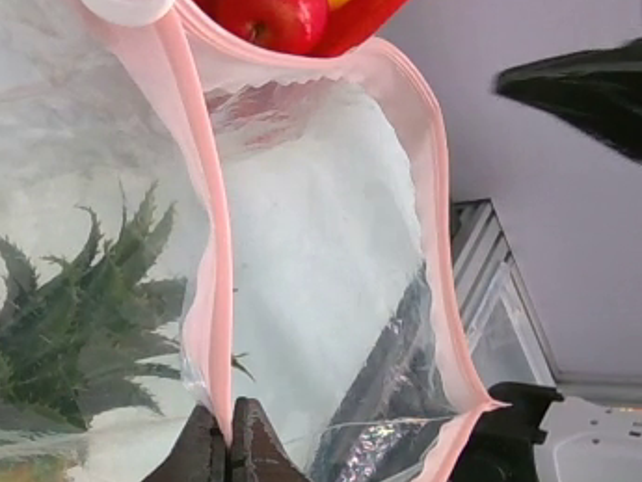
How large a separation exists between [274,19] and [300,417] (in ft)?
0.984

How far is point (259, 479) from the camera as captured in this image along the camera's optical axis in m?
0.097

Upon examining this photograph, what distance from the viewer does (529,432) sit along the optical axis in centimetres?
57.2

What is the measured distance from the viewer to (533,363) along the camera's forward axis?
3.012 ft

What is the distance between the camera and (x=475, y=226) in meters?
0.842

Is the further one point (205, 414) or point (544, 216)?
point (544, 216)

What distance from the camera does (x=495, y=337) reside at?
854mm

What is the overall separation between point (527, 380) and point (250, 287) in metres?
0.496

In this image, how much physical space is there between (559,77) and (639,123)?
4.3 cm

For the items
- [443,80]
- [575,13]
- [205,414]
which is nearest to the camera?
[205,414]

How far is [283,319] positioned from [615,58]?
31.8 cm

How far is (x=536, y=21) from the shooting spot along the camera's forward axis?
0.718 m

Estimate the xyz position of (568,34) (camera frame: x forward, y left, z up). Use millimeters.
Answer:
(715, -222, 185)

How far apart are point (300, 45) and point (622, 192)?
0.430 meters

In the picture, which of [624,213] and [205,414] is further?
[624,213]

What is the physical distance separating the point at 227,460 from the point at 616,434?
50.9 centimetres

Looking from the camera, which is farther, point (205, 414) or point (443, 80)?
point (443, 80)

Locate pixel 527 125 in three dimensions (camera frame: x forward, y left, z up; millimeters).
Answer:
(790, -208, 115)

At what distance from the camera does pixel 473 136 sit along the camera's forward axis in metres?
0.822

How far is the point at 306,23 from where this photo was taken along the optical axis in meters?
0.516

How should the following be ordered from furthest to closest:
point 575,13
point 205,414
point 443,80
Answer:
point 443,80 → point 575,13 → point 205,414

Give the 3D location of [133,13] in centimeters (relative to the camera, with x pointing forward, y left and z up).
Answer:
(11.1, 2.8, 3.4)

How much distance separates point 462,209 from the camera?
2.830ft
